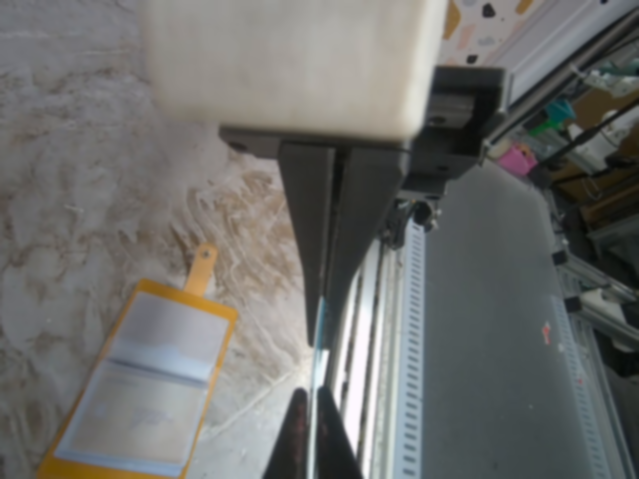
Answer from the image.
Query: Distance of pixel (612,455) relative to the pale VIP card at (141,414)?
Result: 28.8 inches.
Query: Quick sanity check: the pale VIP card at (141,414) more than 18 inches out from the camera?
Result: No.
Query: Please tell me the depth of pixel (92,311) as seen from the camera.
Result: 9.7 inches.
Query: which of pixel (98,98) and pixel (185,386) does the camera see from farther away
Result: Pixel (98,98).
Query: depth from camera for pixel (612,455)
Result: 18.3 inches.
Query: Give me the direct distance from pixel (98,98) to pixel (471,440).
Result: 25.3 inches.
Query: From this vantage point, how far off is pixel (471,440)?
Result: 14.1 inches.
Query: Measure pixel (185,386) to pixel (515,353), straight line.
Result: 20.3 inches.
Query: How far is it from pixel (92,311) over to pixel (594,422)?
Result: 30.6 inches.
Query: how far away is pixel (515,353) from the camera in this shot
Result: 18.4 inches.
